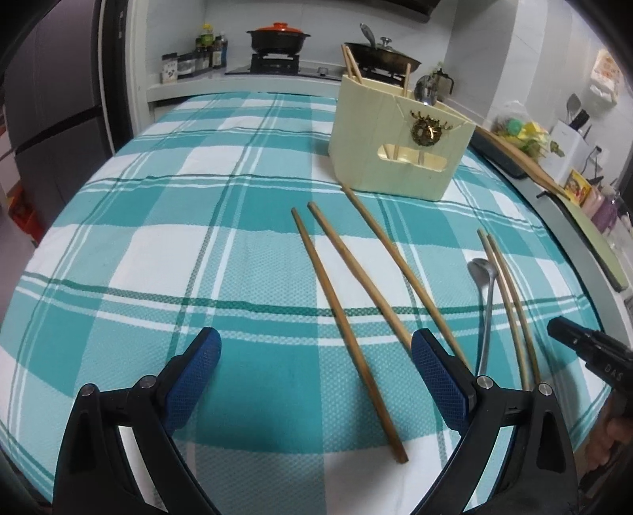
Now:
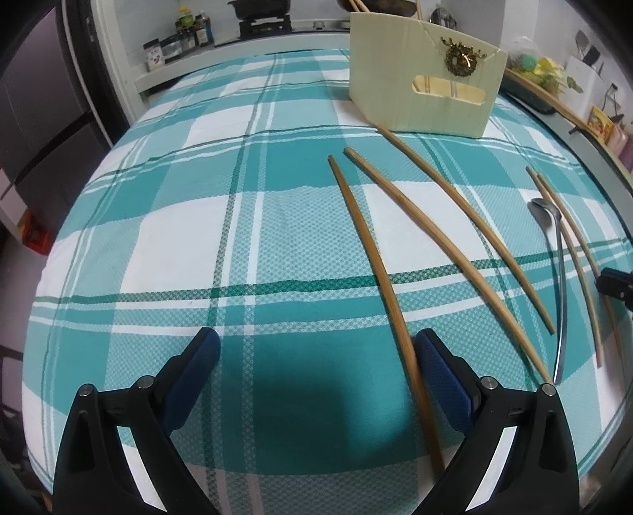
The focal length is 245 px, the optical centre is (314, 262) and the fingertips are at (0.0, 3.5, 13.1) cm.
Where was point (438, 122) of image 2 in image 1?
[399, 185]
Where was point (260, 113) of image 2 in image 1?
[248, 156]
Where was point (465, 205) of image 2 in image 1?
[400, 260]
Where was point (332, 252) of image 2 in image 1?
[278, 285]
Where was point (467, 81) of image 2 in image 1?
[430, 150]
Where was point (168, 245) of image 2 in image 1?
[154, 258]
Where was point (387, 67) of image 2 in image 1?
[360, 134]
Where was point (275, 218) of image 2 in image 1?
[241, 253]
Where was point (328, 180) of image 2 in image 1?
[289, 228]
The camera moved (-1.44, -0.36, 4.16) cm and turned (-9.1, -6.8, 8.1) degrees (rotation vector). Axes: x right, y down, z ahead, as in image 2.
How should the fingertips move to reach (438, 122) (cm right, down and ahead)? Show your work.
Same point in image 1: (399, 185)
Lens distortion: too large to triangulate
Depth ≈ 20.3 cm
Right of the camera ≈ 13.2 cm
Down from the camera ≈ -14.8 cm
From the fingertips = (right, down, depth) - fingertips = (13.2, -14.8, 20.3) - (0.0, 3.5, 13.1) = (13.2, -18.3, 7.2) cm
Between the fingers? no
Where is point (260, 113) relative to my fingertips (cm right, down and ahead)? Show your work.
Same point in image 1: (248, 156)
Lens distortion: too large to triangulate
Depth ≈ 24.8 cm
Right of the camera ≈ -6.4 cm
Down from the camera ≈ -17.7 cm
From the fingertips = (right, down, depth) - fingertips = (-6.4, -17.7, 24.8) - (0.0, 3.5, 13.1) = (-6.4, -21.2, 11.7) cm
Between the fingers? no
